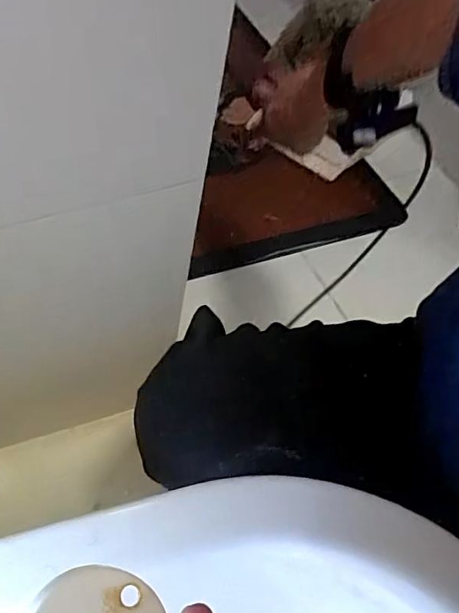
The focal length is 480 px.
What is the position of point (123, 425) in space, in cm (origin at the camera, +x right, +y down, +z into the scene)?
(-16.2, 18.3, 73.5)

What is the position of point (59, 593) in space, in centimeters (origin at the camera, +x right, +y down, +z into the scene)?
(-6.0, 10.4, 14.9)

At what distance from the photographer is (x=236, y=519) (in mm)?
294

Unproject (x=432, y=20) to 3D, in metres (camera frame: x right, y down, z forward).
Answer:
(0.156, -0.220, 0.564)

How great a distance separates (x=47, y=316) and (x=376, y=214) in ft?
2.527

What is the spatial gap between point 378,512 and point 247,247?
776mm

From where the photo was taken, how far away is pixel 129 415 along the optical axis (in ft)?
2.434

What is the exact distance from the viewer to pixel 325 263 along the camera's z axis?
1.055 m

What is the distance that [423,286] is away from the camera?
1.177 metres

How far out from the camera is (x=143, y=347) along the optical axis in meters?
0.692

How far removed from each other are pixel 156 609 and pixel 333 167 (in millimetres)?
1073

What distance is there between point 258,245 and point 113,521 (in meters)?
0.813

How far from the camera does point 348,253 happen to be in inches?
42.15

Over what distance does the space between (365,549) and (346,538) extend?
0.041ft

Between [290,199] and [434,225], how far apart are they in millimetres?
282

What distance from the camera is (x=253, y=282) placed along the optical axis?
1013mm

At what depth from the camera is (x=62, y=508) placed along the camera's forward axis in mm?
661

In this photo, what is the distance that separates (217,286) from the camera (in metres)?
0.982
